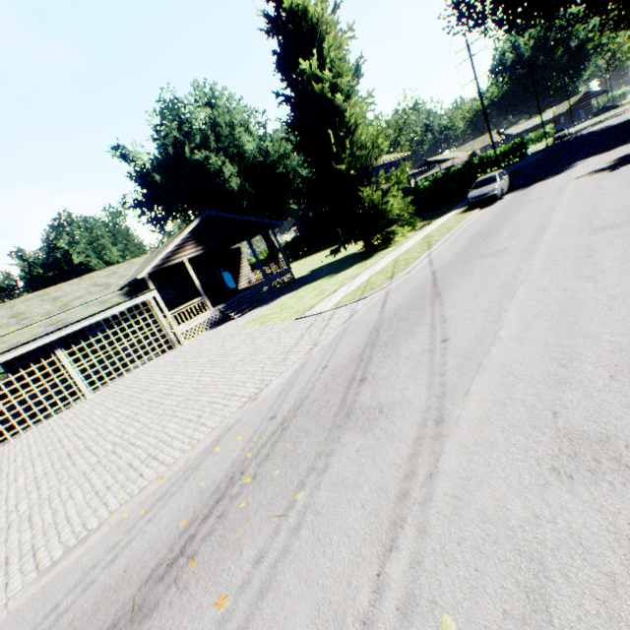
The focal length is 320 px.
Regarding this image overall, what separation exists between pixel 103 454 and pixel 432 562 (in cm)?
852

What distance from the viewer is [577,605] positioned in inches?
84.2

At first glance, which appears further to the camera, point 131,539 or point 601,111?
point 601,111

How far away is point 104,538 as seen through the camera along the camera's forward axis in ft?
16.0

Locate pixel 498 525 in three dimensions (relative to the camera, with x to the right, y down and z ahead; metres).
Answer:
(1.63, 1.86, 2.79)

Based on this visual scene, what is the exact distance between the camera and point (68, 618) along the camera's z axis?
376 cm

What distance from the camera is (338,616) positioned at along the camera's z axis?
265cm

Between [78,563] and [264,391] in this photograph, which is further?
[264,391]

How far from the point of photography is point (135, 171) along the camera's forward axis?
32.9 meters

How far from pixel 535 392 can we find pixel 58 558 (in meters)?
7.40

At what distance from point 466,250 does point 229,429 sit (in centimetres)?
1048

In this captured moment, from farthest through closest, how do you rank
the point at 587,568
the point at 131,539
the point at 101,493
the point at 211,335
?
the point at 211,335
the point at 101,493
the point at 131,539
the point at 587,568

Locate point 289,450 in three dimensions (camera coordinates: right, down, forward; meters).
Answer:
(-0.40, 2.16, 5.02)

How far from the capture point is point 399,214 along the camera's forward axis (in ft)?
75.8

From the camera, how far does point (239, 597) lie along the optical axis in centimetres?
315

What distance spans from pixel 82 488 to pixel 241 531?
16.3ft

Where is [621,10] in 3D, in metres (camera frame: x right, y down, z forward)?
(32.76, -32.55, 33.66)

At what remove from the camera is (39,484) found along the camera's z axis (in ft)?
26.2

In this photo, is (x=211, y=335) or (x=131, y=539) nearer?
(x=131, y=539)

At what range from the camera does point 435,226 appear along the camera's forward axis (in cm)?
2000

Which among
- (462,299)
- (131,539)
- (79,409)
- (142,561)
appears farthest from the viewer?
(79,409)

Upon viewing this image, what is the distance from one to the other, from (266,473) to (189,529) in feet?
3.94

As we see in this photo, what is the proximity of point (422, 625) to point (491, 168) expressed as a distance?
2498 inches
